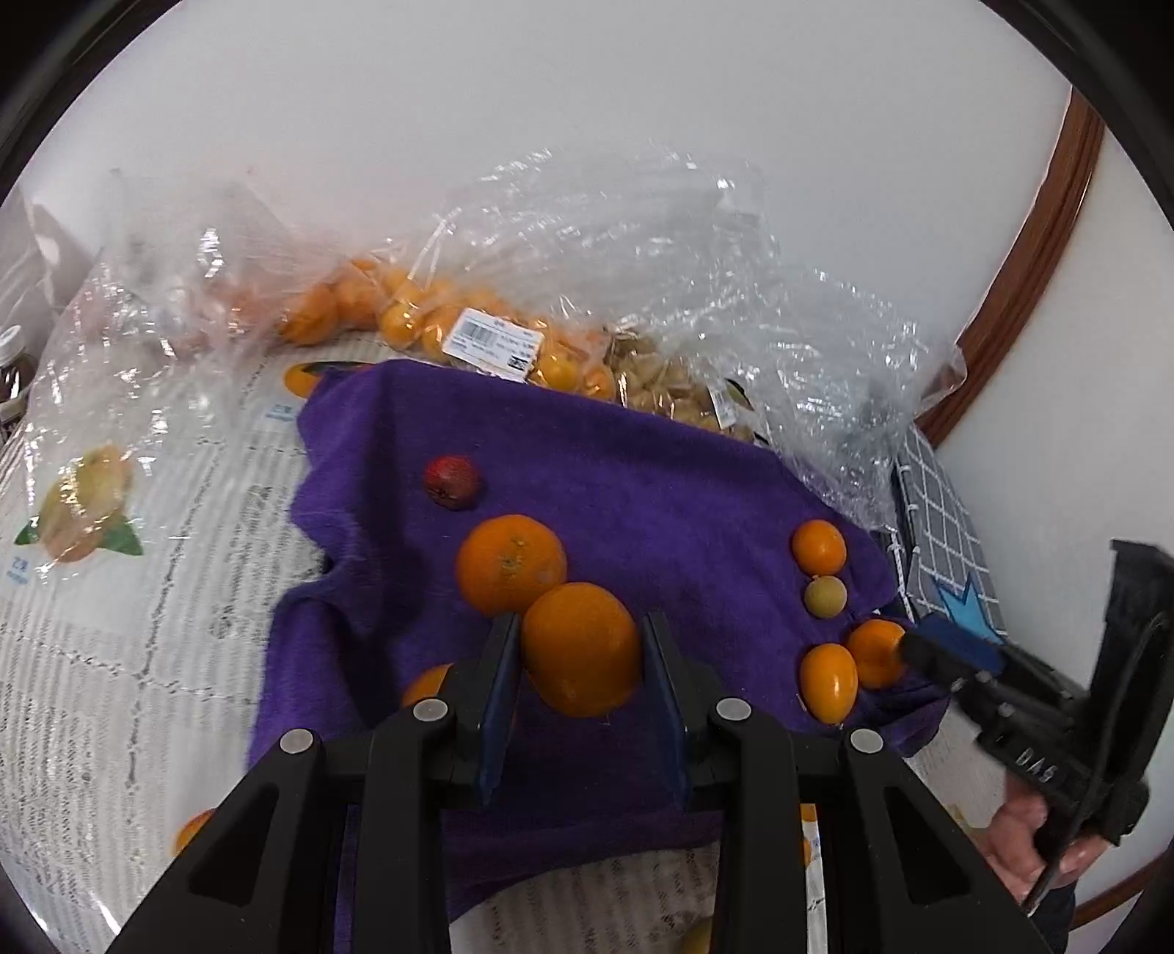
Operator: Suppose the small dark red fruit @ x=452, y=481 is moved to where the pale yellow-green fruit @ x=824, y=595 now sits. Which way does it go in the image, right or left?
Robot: Right.
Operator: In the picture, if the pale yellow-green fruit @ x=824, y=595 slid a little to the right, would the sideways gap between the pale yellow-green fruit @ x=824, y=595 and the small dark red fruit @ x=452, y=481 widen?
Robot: Yes.
